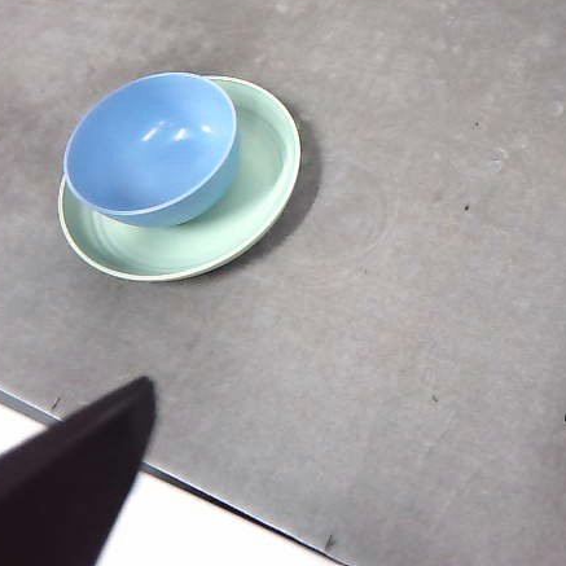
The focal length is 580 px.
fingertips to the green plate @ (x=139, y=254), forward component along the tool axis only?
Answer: About 33.4 centimetres.
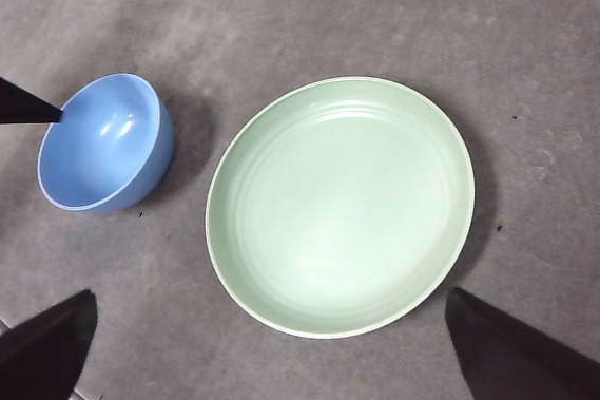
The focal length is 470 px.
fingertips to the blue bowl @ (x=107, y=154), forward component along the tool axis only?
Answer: About 35.6 centimetres.
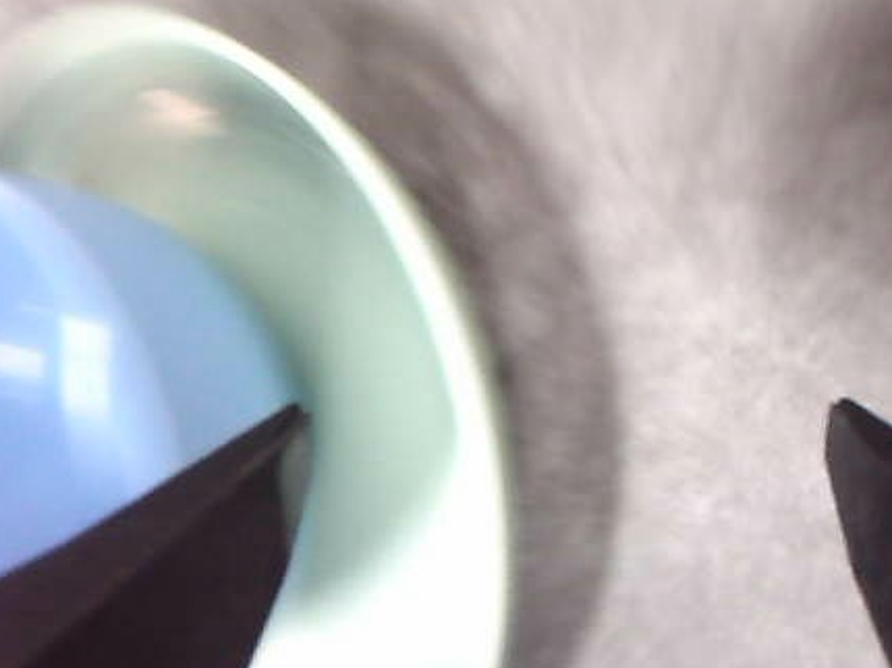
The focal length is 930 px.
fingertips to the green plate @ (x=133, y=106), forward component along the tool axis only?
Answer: About 12.5 centimetres.
